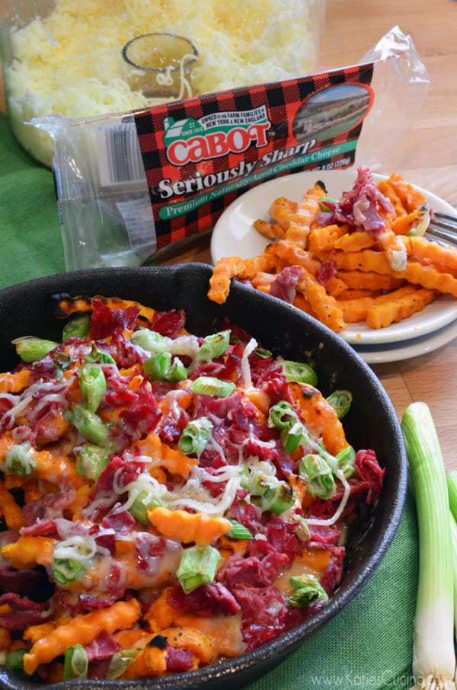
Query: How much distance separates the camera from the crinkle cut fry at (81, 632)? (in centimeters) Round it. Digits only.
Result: 37
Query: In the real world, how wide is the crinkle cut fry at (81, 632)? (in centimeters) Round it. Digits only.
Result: 1
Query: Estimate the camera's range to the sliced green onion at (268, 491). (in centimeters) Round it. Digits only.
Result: 40
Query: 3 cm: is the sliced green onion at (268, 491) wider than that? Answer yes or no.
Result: no
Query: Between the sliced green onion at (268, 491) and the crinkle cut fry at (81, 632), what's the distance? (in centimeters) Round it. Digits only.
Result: 9
